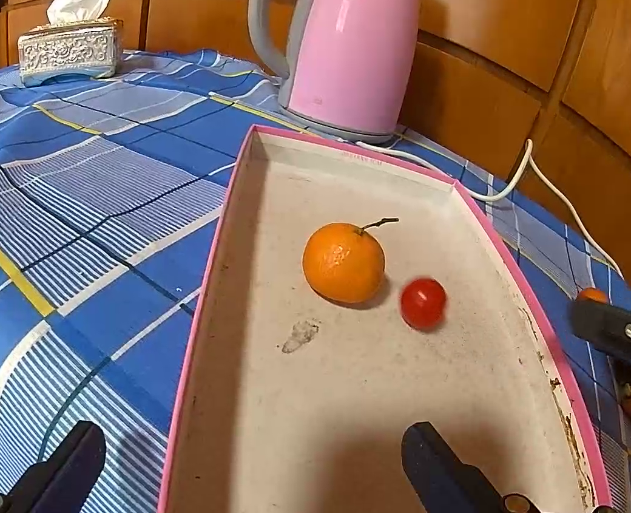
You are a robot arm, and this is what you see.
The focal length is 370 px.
Prompt: Which of these two is further from the camera: the point at 335,245, the point at 281,431?
Response: The point at 335,245

Prompt: For the point at 106,329 and the point at 158,227, whose distance to the camera is larger?
Response: The point at 158,227

Prompt: What is the true 3D distance from the point at 335,245 to the point at 106,329? Report lengths in centimetres.
Response: 10.9 centimetres

Prompt: What's the 3D distance the point at 136,500 to the point at 563,325? Report lengths in centimetres.
Response: 32.6 centimetres

